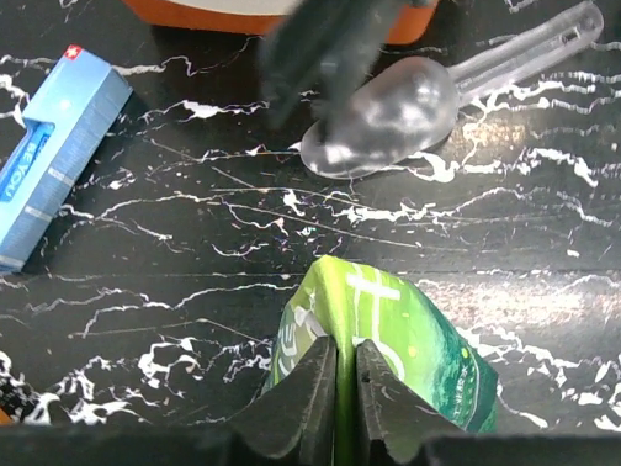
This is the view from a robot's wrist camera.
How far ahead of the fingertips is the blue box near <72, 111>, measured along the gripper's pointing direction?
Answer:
222 mm
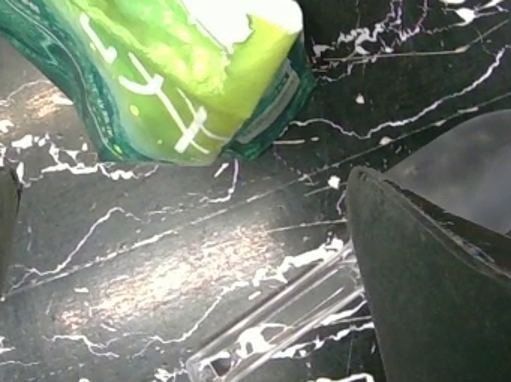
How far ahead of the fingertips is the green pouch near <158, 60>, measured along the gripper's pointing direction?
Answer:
27 mm
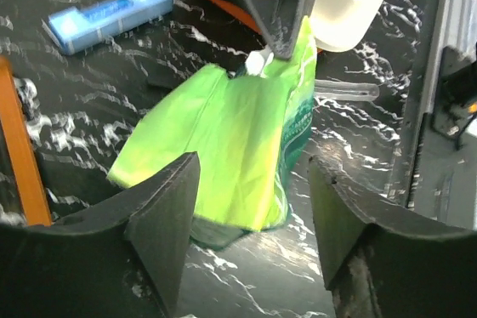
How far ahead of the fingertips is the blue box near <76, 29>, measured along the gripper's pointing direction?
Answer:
270 mm
